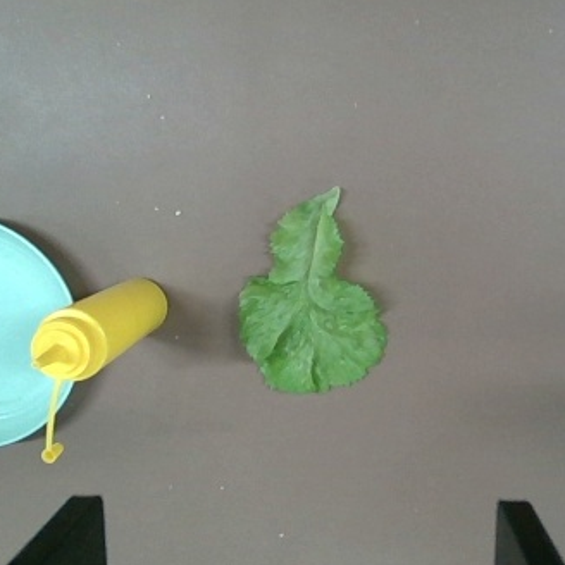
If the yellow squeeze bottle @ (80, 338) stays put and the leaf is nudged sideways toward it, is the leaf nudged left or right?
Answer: Left
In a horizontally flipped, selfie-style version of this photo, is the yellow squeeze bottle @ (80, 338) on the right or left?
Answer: Right
